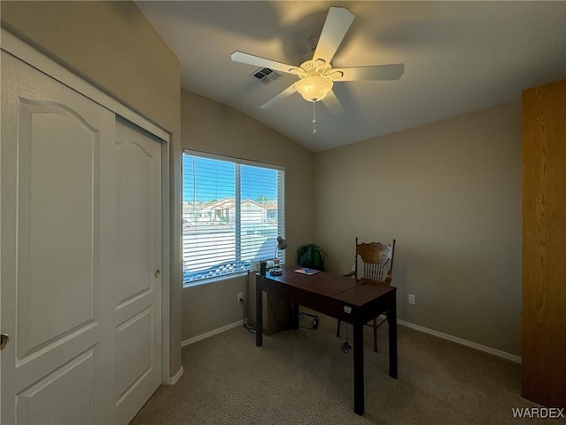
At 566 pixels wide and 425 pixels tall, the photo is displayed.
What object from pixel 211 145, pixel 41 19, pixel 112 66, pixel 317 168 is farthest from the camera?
pixel 317 168

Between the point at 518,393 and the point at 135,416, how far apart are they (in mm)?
2883

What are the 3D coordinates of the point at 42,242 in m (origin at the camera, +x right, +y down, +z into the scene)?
(-1.07, 0.13, 1.09)

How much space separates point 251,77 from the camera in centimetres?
239

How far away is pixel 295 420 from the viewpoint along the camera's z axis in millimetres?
1699

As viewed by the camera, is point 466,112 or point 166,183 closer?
point 166,183

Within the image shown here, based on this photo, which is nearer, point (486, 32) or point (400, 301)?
point (486, 32)

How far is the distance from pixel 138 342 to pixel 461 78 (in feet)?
11.0

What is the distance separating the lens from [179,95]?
2.16 meters

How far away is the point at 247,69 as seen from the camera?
2.26 m

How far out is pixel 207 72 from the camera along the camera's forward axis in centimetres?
232

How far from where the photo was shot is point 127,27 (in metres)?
1.51

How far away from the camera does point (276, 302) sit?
2.89 metres

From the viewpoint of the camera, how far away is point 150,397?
1.89 meters

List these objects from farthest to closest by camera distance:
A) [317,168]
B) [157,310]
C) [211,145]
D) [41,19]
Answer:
[317,168] → [211,145] → [157,310] → [41,19]

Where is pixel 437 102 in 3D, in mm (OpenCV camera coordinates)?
(1557, -1110, 2465)

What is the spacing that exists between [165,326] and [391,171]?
10.0ft

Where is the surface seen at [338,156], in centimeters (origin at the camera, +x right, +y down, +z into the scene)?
(87, -87, 379)

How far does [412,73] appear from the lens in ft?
6.87

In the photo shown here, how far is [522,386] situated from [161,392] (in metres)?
2.80

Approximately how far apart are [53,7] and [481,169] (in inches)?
134

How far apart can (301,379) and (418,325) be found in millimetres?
1712

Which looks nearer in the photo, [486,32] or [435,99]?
[486,32]
